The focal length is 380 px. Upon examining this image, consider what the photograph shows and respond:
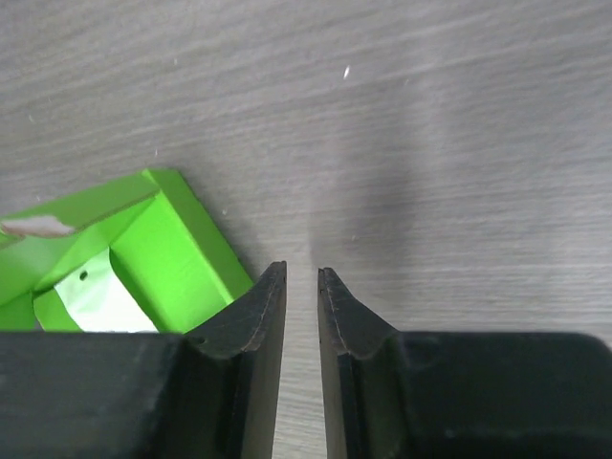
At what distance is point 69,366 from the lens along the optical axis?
0.108 ft

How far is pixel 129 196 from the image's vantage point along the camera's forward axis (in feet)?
0.546

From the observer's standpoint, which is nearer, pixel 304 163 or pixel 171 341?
pixel 171 341

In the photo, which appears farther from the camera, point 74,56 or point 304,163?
point 74,56

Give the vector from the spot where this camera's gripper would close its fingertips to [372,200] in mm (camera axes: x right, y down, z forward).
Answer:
(32, -31, 18)

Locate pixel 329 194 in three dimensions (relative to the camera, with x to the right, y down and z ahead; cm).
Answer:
(1.0, -1.6, 17.4)

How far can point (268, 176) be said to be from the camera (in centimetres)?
18.4

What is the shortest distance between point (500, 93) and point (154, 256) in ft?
0.625

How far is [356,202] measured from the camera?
0.559 ft

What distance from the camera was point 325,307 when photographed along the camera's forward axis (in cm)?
10.1

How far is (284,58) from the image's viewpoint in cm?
17.2

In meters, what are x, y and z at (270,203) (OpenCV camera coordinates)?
(-0.018, -0.013, 0.186)

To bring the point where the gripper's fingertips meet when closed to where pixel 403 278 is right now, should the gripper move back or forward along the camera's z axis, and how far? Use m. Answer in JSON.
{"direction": "forward", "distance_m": 0.019}

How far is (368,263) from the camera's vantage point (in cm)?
17.3

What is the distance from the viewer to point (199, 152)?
0.645ft

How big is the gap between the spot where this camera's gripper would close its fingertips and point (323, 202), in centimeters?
4.2

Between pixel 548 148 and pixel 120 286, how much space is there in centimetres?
22.4

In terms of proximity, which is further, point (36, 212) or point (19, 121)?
point (19, 121)

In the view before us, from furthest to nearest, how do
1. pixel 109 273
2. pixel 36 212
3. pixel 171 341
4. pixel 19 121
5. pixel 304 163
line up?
pixel 19 121 > pixel 109 273 > pixel 304 163 > pixel 36 212 > pixel 171 341

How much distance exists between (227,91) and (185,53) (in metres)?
0.032

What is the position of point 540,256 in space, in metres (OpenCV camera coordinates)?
(0.092, 0.011, 0.147)

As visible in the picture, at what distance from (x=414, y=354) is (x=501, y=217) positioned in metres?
0.135

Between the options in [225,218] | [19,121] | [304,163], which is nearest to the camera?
[304,163]

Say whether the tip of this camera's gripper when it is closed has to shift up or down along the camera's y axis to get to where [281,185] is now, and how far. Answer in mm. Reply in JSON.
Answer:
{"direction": "up", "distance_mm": 39}

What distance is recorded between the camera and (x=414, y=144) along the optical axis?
15.8 cm

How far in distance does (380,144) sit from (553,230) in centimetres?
7.6

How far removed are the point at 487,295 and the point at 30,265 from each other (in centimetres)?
19.8
